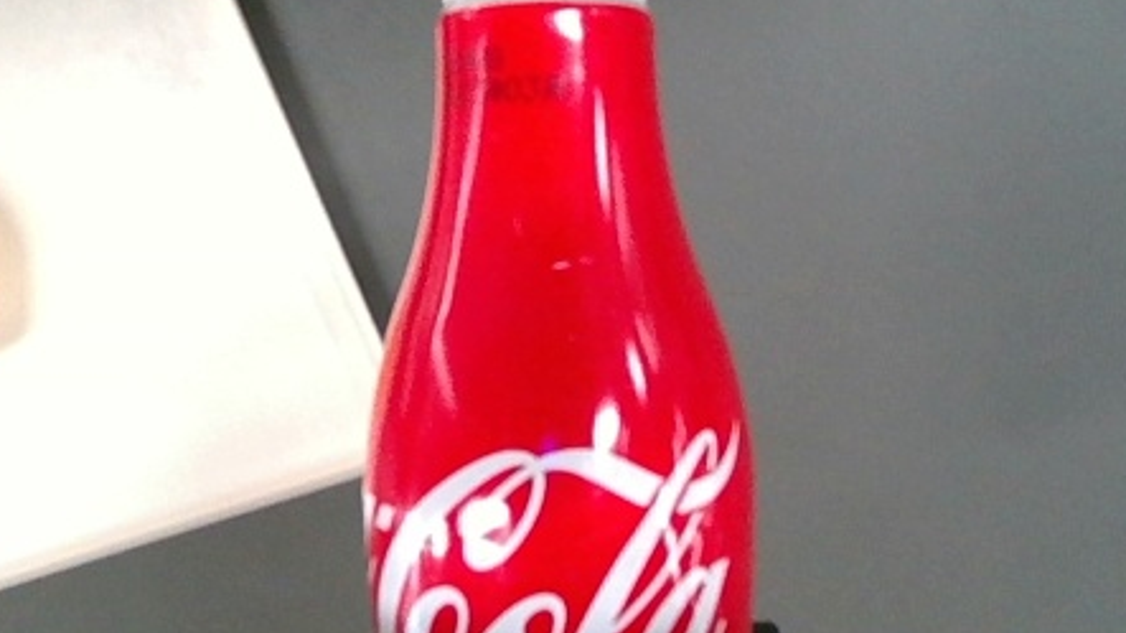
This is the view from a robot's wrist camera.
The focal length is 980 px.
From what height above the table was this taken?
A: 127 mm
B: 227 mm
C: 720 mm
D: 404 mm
D
